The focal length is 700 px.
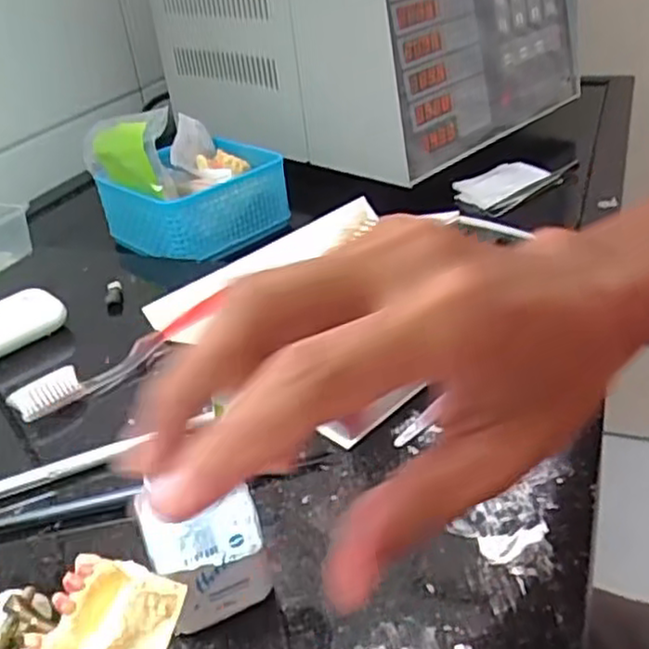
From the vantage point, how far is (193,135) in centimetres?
65.2

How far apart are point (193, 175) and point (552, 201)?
0.333 m

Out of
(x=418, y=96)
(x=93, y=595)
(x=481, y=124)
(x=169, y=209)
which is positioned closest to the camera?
(x=93, y=595)

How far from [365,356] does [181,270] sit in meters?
0.442

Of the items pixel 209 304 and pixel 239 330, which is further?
pixel 209 304

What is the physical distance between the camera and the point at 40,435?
39.9cm

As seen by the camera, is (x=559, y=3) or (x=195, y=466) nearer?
(x=195, y=466)

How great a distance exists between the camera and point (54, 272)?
23.37 inches

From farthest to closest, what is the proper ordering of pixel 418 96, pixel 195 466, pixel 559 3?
pixel 559 3 > pixel 418 96 > pixel 195 466

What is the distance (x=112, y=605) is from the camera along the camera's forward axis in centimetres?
20.4

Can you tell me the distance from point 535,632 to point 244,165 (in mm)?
489

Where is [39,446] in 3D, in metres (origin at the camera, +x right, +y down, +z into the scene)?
(-0.157, 0.067, 0.395)

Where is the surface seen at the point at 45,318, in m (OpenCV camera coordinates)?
(-0.188, -0.005, 0.480)

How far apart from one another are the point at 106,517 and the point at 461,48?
51.6 centimetres

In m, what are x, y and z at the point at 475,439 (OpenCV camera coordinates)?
(0.041, 0.031, 0.188)

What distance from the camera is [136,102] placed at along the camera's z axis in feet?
2.957

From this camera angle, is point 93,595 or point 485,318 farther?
point 93,595

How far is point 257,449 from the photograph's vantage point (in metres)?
0.155

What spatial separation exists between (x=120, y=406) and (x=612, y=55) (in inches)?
34.72

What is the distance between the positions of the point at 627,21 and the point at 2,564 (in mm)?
1028

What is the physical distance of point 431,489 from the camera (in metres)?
0.181

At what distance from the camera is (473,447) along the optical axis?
187 millimetres

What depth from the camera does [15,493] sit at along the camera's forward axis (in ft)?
1.168
